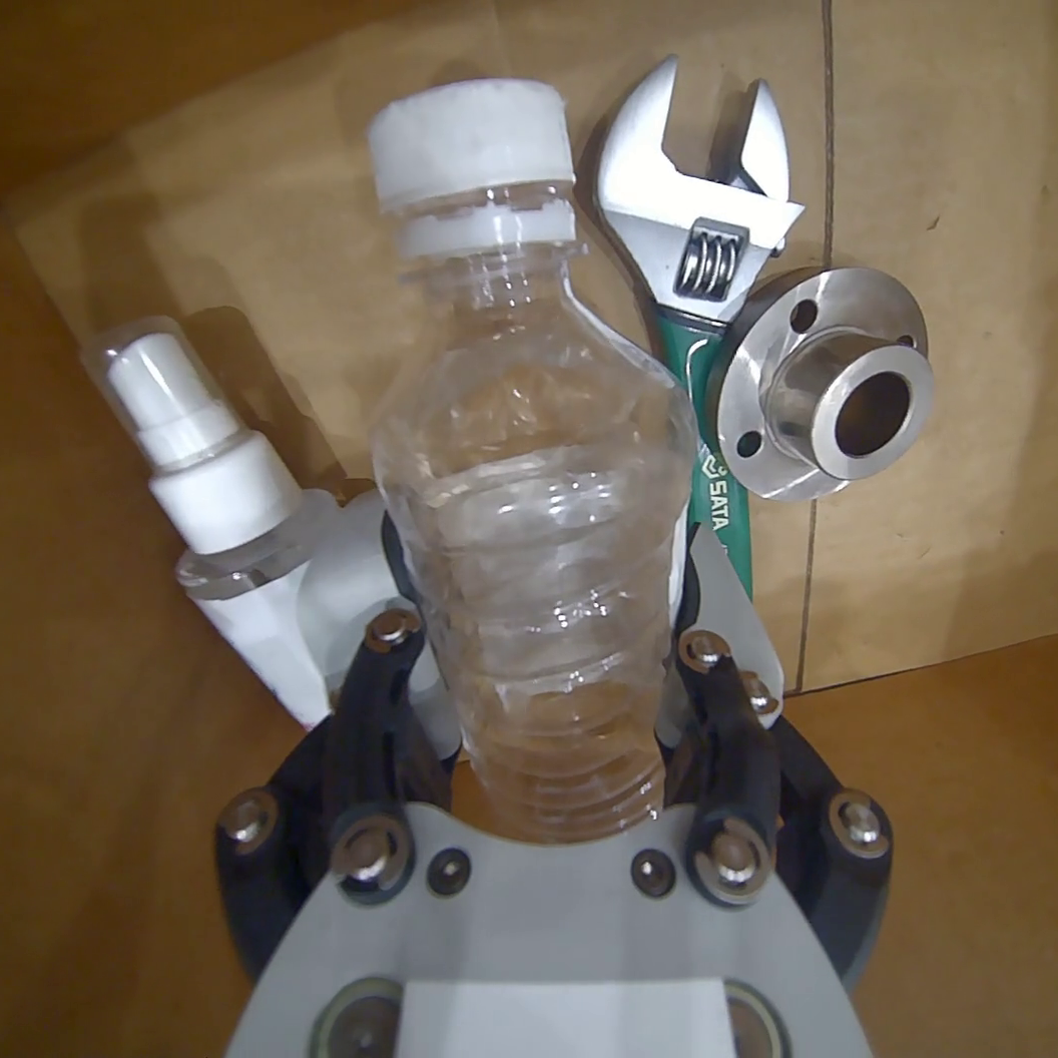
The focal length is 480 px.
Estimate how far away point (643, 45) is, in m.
0.092
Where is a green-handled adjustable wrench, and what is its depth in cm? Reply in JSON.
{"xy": [702, 250], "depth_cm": 10.2}
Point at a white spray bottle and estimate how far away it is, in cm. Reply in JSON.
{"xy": [204, 452], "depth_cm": 10.4}
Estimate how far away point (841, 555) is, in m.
0.159
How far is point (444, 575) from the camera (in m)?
0.090
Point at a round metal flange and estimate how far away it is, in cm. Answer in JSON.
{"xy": [825, 389], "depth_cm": 10.1}
